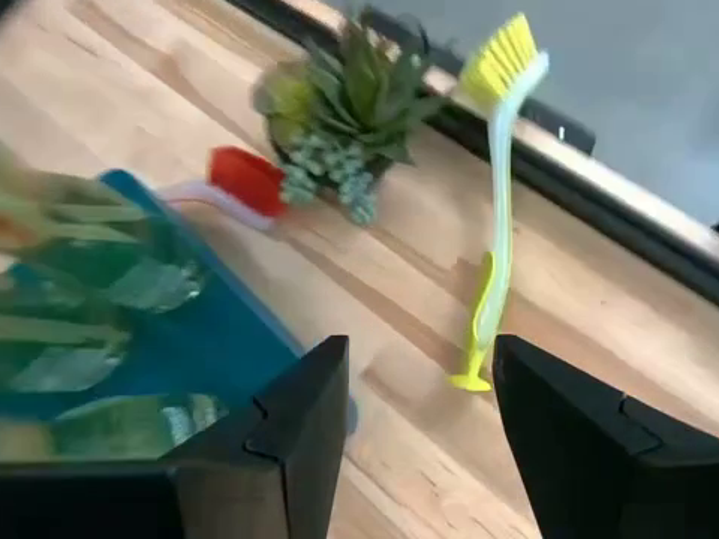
Out of the point at (441, 294) and the point at (57, 201), which is closer in? Tell me briefly. -> Closer: the point at (57, 201)
What distance separates the point at (528, 141) from the point at (469, 419)? Round it. Tell me briefly. -> About 20 cm apart.
Distance from the point at (310, 382) to the point at (661, 387)? Round it. Tell me briefly. -> approx 30 cm
